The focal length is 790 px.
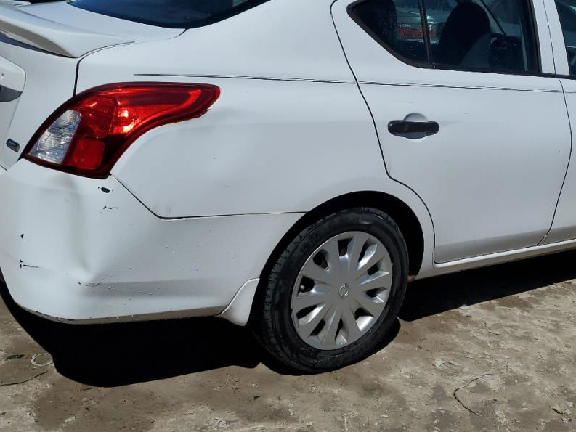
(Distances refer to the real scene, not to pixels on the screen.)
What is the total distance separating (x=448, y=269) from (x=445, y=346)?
0.37 meters

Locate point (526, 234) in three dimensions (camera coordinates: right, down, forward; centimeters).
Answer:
(110, 9, 356)

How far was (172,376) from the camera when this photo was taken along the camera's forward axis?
3162 millimetres

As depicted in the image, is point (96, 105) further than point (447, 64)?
No

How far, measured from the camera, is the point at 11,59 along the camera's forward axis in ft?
9.21

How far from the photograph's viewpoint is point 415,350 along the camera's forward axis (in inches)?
136

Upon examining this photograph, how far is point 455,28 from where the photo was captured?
3.27 m

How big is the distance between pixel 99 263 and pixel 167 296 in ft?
0.90

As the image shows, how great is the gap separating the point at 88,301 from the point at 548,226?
2142mm

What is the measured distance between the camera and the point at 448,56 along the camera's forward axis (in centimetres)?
320

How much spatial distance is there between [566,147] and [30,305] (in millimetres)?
2339

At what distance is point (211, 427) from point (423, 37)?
5.57 ft

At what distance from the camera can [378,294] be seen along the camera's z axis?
125 inches

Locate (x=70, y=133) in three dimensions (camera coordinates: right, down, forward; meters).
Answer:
(-0.67, -0.25, 2.48)

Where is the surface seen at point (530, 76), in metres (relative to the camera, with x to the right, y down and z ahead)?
(1.08, -0.62, 3.41)

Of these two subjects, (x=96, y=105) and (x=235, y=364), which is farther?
(x=235, y=364)

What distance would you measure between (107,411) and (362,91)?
4.83ft

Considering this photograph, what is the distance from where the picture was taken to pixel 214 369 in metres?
3.23

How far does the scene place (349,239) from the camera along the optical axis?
2988 mm

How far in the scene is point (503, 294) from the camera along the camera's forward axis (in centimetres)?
417

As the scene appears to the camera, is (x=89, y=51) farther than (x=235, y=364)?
No
